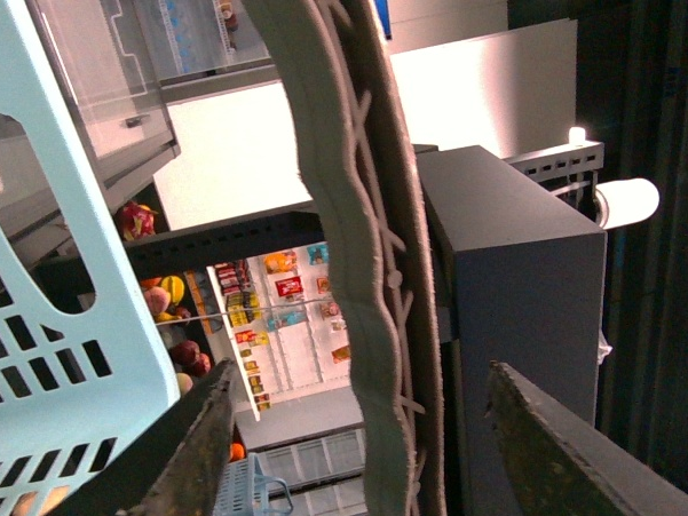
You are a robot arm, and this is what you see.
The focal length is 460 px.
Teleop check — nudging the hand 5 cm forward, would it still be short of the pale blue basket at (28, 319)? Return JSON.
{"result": true}

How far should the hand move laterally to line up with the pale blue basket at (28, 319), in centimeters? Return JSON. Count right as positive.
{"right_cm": -16.1}

